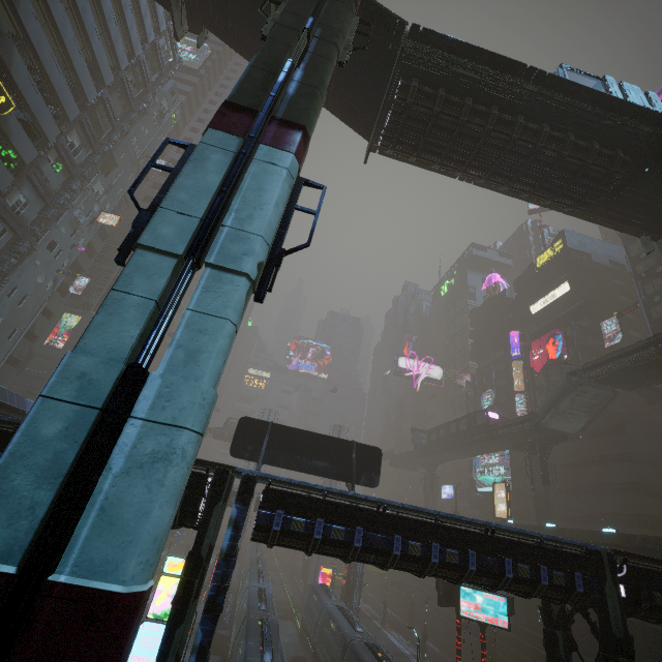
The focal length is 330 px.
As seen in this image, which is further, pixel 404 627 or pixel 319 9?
pixel 404 627

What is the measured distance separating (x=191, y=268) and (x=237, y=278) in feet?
2.55

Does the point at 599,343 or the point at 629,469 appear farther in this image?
the point at 599,343

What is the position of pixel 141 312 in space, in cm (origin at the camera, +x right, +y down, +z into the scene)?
(-293, -28, 511)

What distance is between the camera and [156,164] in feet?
22.6

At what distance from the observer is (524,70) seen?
14898 mm

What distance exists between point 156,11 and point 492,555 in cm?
5410

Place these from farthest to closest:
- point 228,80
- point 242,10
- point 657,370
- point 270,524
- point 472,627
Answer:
1. point 228,80
2. point 472,627
3. point 657,370
4. point 242,10
5. point 270,524

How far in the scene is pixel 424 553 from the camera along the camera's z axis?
11016mm

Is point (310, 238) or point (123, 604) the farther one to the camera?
point (310, 238)

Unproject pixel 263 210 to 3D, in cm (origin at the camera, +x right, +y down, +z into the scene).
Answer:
(-133, -236, 648)

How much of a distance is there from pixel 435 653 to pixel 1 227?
6123 centimetres

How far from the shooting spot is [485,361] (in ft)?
218

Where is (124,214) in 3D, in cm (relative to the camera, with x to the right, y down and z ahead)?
(-2907, -1639, 4662)

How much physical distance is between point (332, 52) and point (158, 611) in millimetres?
18701

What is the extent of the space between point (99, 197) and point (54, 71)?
15.0 meters

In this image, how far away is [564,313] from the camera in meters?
47.2

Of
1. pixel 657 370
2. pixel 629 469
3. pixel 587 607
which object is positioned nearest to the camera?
pixel 587 607

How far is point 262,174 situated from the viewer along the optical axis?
691cm

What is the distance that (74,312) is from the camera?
3947cm

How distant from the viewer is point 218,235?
6.00 m

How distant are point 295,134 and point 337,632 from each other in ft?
107

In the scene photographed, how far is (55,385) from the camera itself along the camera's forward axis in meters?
4.38
